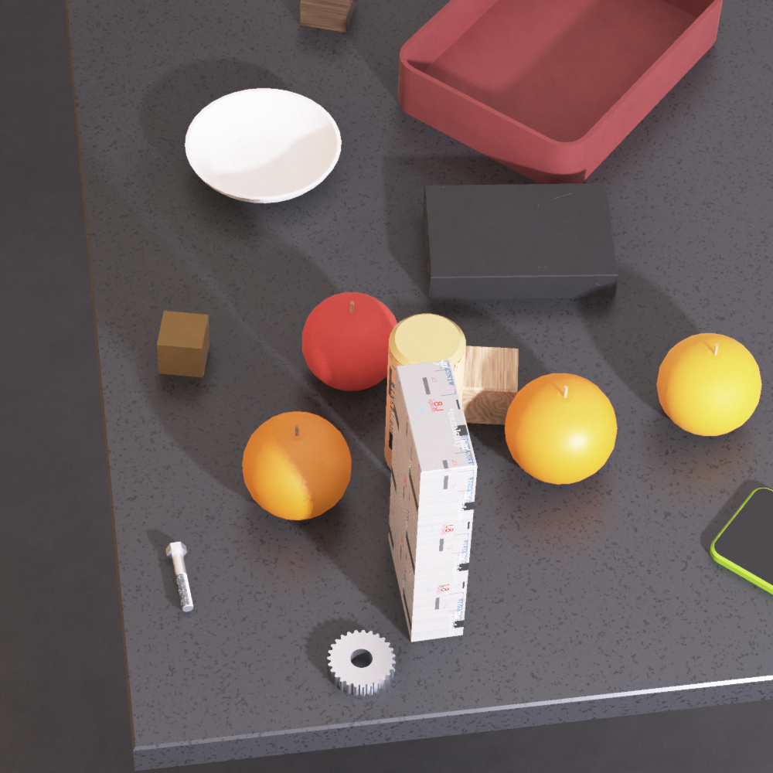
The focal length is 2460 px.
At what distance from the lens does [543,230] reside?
190.1 centimetres

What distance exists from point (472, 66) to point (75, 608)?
1.038 meters

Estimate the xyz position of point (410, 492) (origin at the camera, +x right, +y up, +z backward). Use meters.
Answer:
(0.016, -0.068, -1.598)

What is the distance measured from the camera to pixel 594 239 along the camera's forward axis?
189.6 centimetres

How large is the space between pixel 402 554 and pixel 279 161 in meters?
0.426

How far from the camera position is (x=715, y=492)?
1.779 m

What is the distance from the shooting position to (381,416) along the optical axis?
71.47 inches

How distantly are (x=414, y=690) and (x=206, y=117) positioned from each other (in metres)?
0.548

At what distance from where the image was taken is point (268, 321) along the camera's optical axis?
1.871 meters

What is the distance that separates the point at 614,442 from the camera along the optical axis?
1805mm

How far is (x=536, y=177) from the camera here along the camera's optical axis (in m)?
1.966

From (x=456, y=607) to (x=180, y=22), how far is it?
2.144 ft

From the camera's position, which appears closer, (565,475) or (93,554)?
(565,475)

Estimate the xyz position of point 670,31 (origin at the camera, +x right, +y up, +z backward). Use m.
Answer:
(0.240, 0.300, -2.081)

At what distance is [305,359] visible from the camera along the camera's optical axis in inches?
71.19

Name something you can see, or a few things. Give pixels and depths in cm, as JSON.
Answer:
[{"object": "block", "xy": [489, 383], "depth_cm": 178.4}, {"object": "box", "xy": [430, 498], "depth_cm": 156.4}]

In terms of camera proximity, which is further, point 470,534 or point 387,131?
point 387,131

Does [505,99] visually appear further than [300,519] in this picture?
Yes
